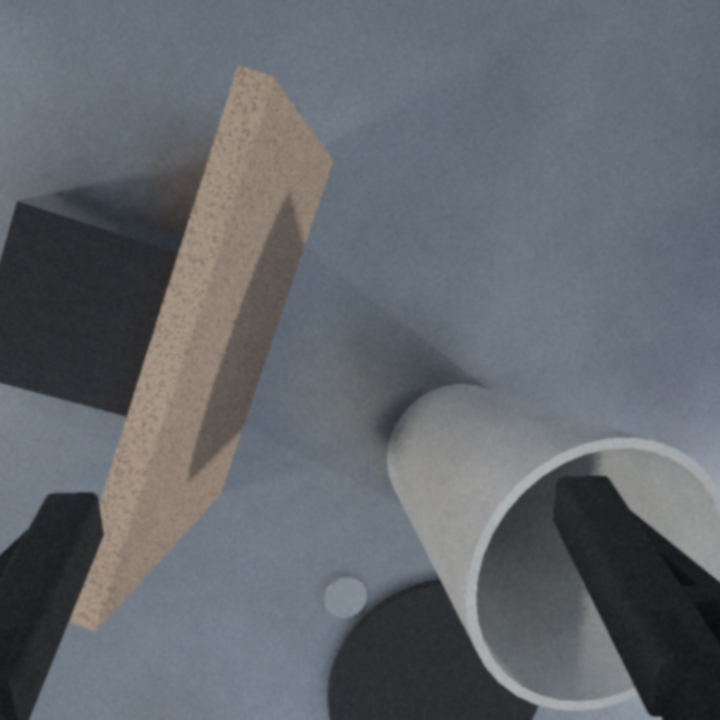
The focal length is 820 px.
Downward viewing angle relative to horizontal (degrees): 70
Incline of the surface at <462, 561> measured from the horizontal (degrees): 84
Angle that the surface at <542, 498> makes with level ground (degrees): 83
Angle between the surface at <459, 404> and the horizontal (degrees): 83
